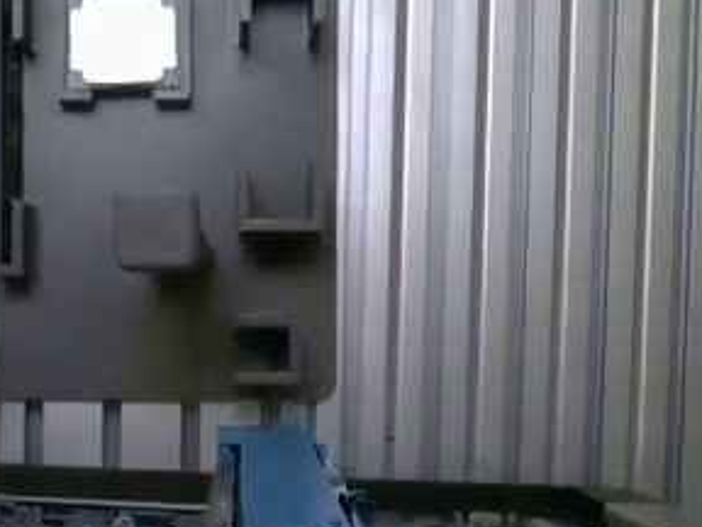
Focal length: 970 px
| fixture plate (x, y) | (x=79, y=147) |
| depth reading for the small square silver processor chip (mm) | 456 |
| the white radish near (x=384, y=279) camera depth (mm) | not found |
